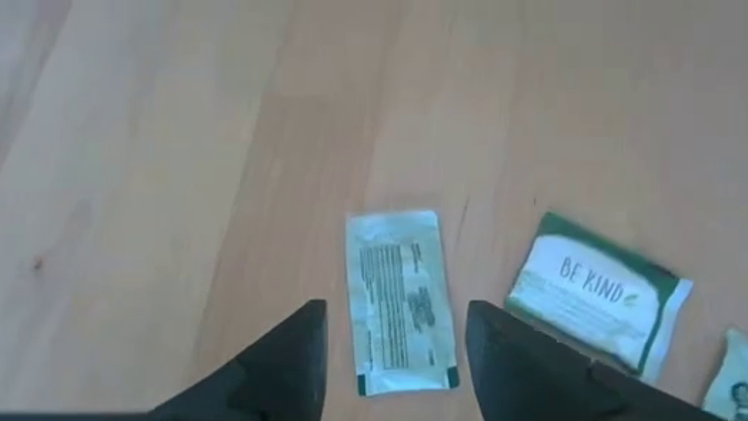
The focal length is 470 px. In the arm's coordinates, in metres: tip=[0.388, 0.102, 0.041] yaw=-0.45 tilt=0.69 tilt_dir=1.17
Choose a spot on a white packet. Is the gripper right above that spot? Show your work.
White packet: pixel (397, 298)
Spot straight below the gripper: (387, 357)
Gap right in the image ≈ 0.003 m
Gap up in the image ≈ 0.019 m
Image right, in the arm's axes = (cos(yaw), sin(yaw)) = (cos(-0.45), sin(-0.45)) = (0.900, -0.435)
Image up, in the arm's axes = (-sin(yaw), cos(yaw)) = (0.435, 0.900)
Move = gap right · image right + gap up · image up = 0.003 · (0.900, -0.435) + 0.019 · (0.435, 0.900) = (0.011, 0.016) m
Target = tip + move = (0.388, 0.102) + (0.011, 0.016) = (0.399, 0.118) m
Distance to move = √(0.011² + 0.016²) = 0.019 m
Lined up (within 0.02 m)? 0.019 < 0.02, so yes
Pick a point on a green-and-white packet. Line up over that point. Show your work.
Green-and-white packet: pixel (593, 291)
Spot straight below the gripper: (387, 357)
Gap right in the image ≈ 0.069 m
Gap up in the image ≈ 0.021 m
Image right, in the arm's axes = (cos(yaw), sin(yaw)) = (cos(-0.45), sin(-0.45)) = (0.900, -0.435)
Image up, in the arm's axes = (-sin(yaw), cos(yaw)) = (0.435, 0.900)
Move = gap right · image right + gap up · image up = 0.069 · (0.900, -0.435) + 0.021 · (0.435, 0.900) = (0.071, -0.011) m
Target = tip + move = (0.388, 0.102) + (0.071, -0.011) = (0.459, 0.091) m
Distance to move = √(0.071² + (-0.011)²) = 0.072 m
Lined up already (within 0.02 m)? 0.072 ≥ 0.02, so no
